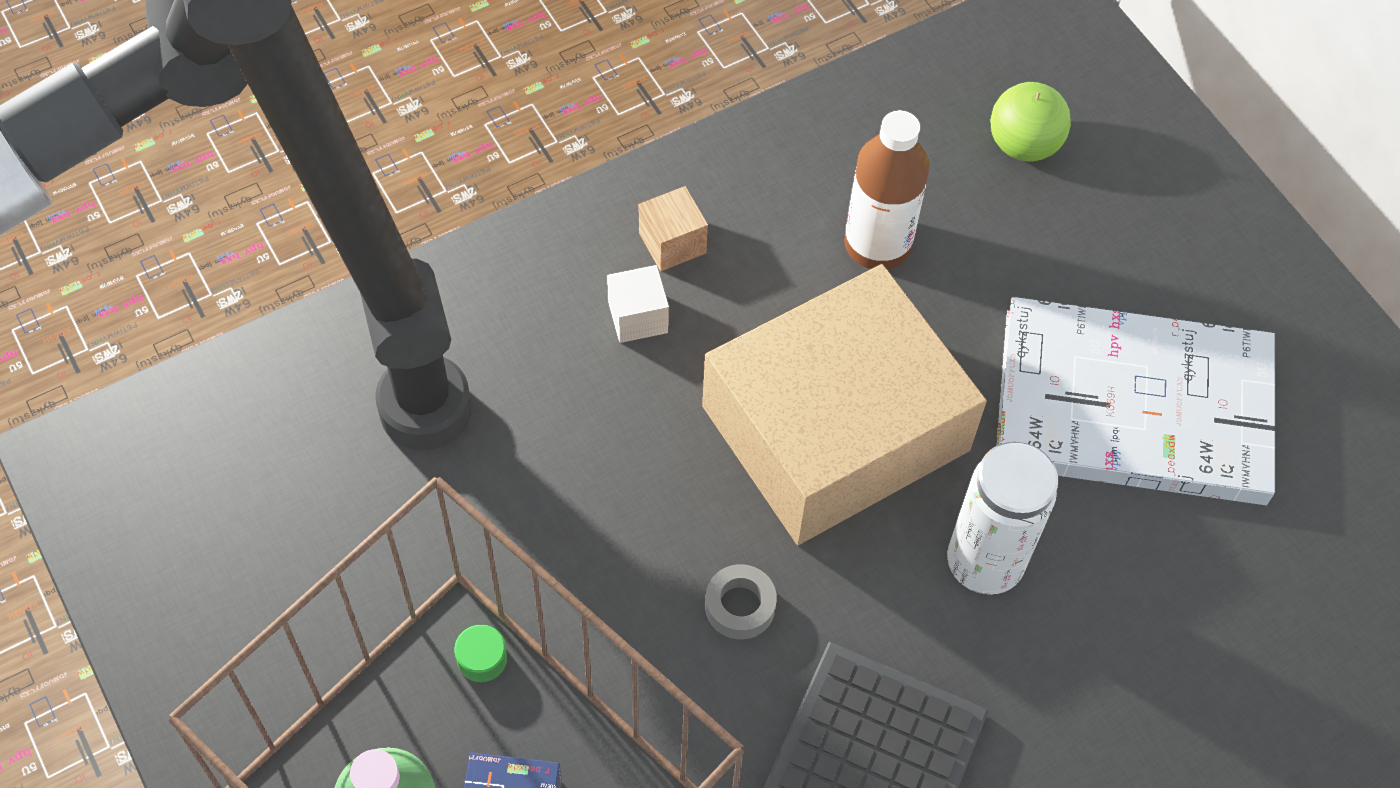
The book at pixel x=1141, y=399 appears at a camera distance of 1.52 m.
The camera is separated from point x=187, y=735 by 1.21 m.
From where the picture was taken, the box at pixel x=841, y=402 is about 1.44 m away.
